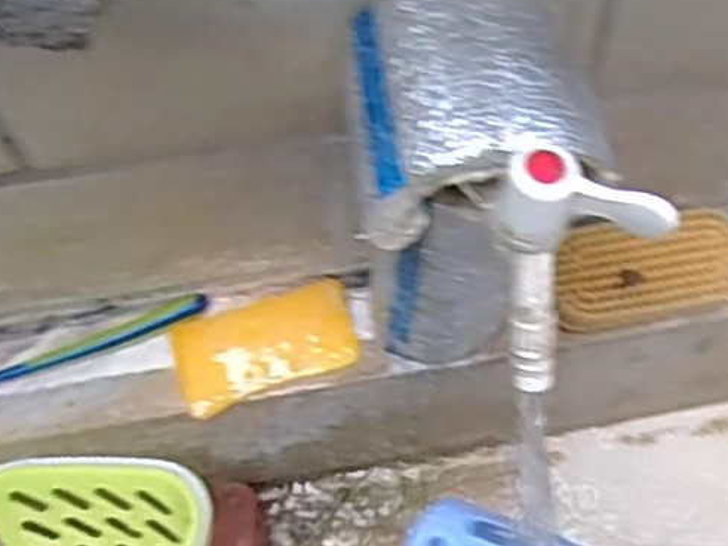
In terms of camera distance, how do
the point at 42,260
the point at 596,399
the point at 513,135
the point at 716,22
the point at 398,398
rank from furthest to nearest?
the point at 596,399 → the point at 398,398 → the point at 42,260 → the point at 716,22 → the point at 513,135

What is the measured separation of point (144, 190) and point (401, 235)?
178 millimetres

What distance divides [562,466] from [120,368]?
340 mm

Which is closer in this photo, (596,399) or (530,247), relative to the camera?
(530,247)

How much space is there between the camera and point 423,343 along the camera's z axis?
546 mm

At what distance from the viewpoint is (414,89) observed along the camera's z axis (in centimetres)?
33.8

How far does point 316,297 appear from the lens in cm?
57.8

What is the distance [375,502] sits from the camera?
2.373ft

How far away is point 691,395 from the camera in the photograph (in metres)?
0.732

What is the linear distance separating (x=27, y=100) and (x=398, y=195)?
17.4 cm

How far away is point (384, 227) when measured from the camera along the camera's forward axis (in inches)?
13.88

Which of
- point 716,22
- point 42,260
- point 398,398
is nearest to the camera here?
point 716,22

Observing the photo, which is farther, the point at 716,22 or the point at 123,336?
the point at 123,336

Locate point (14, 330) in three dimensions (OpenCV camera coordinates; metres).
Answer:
(-0.204, 0.033, 0.582)

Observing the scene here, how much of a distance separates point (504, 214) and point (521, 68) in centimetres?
5.7

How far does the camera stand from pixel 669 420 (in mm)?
740

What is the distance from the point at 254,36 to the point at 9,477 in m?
0.331

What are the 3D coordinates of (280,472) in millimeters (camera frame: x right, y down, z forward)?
(-59, 146, 711)

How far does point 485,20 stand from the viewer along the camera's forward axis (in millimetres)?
348

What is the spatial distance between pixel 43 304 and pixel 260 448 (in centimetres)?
16.8

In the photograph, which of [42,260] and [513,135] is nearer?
[513,135]

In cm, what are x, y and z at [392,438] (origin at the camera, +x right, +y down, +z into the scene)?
(2.3, 12.7, 73.3)

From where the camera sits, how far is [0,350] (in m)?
0.586
